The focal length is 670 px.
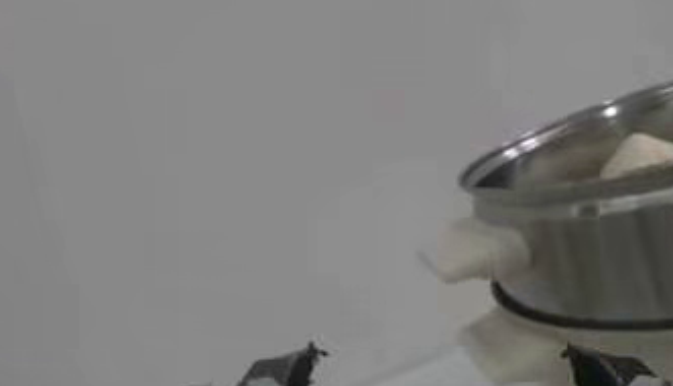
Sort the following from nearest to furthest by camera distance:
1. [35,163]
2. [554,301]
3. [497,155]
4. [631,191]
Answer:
1. [631,191]
2. [554,301]
3. [497,155]
4. [35,163]

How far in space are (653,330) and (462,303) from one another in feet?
1.428

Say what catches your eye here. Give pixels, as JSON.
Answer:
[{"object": "baozi", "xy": [643, 157]}]

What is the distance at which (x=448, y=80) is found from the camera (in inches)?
26.60

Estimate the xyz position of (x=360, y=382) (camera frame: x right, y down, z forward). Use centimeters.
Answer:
(2.7, 20.2, 71.1)

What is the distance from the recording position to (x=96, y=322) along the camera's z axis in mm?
680

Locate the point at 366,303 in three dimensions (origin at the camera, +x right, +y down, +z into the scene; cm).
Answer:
(3.4, 11.6, 70.0)

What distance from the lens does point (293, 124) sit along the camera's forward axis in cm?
66.9

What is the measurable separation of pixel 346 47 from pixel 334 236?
0.620ft

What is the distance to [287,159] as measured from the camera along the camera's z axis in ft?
2.209

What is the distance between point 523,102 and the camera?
68.4 centimetres

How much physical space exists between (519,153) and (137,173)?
37.6 centimetres

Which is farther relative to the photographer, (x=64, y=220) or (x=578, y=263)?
(x=64, y=220)

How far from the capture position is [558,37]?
26.69 inches

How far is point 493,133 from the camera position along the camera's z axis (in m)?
0.687

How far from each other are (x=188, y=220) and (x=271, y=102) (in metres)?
0.141

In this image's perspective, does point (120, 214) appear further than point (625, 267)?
Yes

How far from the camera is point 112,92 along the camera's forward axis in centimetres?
65.2
